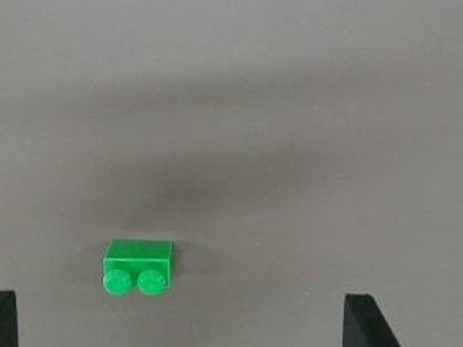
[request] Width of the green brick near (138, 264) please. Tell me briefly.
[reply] Around 6.5 cm, I'd say.
